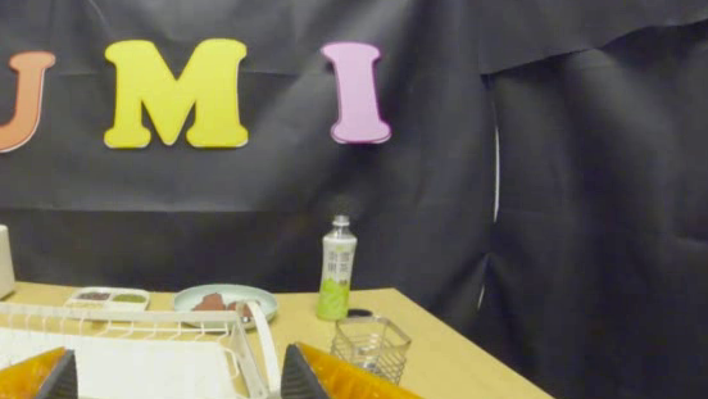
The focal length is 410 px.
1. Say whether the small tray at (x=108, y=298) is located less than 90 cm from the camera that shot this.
yes
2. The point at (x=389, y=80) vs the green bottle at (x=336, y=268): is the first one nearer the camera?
no
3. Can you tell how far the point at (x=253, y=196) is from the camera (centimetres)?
~92.3 cm
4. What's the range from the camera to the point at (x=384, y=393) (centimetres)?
~11.4 cm
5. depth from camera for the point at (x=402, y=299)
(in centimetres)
~89.4 cm
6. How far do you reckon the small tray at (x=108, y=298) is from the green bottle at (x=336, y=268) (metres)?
~0.432 m
